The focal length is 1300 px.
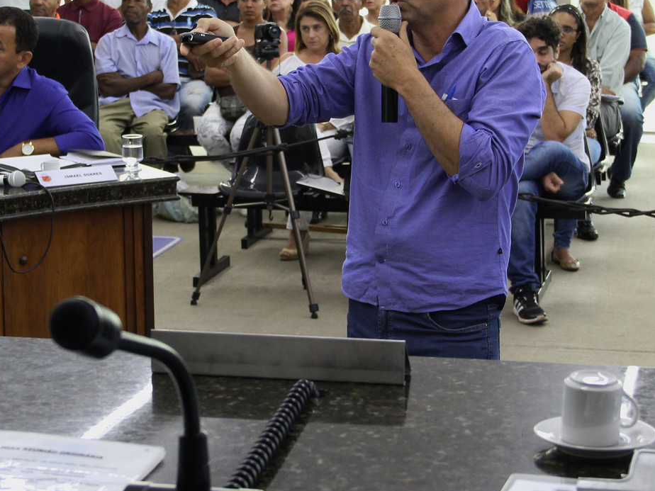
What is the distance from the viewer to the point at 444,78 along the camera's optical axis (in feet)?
8.57

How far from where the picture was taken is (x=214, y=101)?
7193 mm

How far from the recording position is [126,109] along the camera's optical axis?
7242mm

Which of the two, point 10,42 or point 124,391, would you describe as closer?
point 124,391

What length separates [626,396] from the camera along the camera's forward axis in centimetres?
175

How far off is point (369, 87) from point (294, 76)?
0.18 metres

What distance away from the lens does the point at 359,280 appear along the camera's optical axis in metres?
2.65

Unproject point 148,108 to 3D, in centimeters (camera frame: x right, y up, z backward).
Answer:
(-100, 77, -727)

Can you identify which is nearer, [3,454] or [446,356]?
[3,454]

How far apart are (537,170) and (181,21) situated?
1.85 m

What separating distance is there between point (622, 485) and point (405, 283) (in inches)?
44.8

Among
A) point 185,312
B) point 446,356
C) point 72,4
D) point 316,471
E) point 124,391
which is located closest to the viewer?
point 316,471

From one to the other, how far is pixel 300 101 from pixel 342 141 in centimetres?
326

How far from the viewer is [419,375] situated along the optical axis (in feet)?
6.38

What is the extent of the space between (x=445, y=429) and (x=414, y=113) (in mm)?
858

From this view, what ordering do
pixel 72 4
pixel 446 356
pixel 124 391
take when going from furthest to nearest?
pixel 72 4, pixel 446 356, pixel 124 391

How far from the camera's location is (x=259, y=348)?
1.90 meters

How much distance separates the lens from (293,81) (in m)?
2.72

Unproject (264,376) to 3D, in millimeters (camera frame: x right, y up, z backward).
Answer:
(-92, -193, -1909)

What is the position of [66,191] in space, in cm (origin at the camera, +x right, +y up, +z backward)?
(-77, 16, -382)

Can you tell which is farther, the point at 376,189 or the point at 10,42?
the point at 10,42

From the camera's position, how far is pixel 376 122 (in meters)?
2.63

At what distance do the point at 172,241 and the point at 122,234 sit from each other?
8.46 ft
